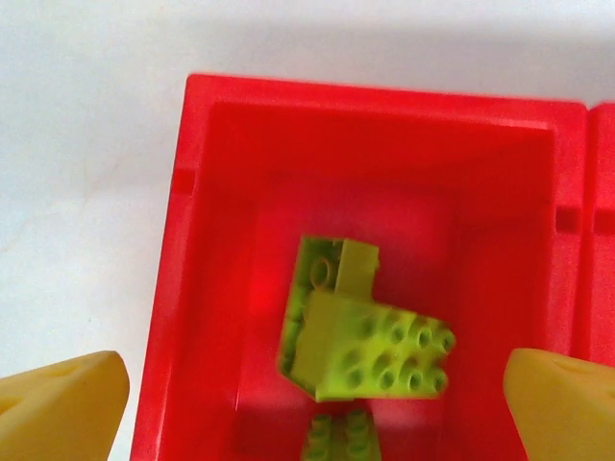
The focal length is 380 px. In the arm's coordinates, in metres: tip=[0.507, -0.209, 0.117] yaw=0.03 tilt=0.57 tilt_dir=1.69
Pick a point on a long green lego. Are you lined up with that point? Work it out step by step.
Long green lego: at (340, 266)
Spot straight below the gripper: (319, 344)
Offset right in the picture ≈ 0.007 m
Offset up in the picture ≈ 0.027 m
Picture right, in the arm's axes = (cos(yaw), sin(yaw)) = (cos(0.03), sin(0.03)) = (1.000, 0.030)
Picture up, in the arm's axes = (-sin(yaw), cos(yaw)) = (-0.030, 1.000)
Move = offset right × picture right + offset up × picture up = 0.007 × (1.000, 0.030) + 0.027 × (-0.030, 1.000) = (0.006, 0.027) m
Goal = tip + move = (0.507, -0.209) + (0.006, 0.027) = (0.513, -0.182) m
Distance to move = √(0.006² + 0.027²) = 0.028 m
Lined up (within 0.02 m)? 0.028 ≥ 0.02, so no
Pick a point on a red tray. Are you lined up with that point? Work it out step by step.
Red tray: at (464, 186)
Spot straight below the gripper: (319, 344)
Offset right in the picture ≈ 0.065 m
Offset up in the picture ≈ 0.063 m
Picture right, in the arm's axes = (cos(yaw), sin(yaw)) = (cos(0.03), sin(0.03)) = (1.000, 0.030)
Picture up, in the arm's axes = (-sin(yaw), cos(yaw)) = (-0.030, 1.000)
Move = offset right × picture right + offset up × picture up = 0.065 × (1.000, 0.030) + 0.063 × (-0.030, 1.000) = (0.063, 0.065) m
Goal = tip + move = (0.507, -0.209) + (0.063, 0.065) = (0.570, -0.144) m
Distance to move = √(0.063² + 0.065²) = 0.091 m
Lined up (within 0.02 m)? 0.091 ≥ 0.02, so no
